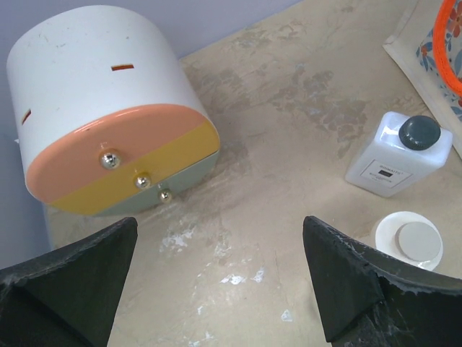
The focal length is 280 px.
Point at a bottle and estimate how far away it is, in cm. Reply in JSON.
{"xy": [408, 147], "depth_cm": 29.7}
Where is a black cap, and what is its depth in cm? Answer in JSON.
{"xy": [419, 133], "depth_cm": 28.4}
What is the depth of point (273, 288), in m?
0.43
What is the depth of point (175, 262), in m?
0.47
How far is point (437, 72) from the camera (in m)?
0.44
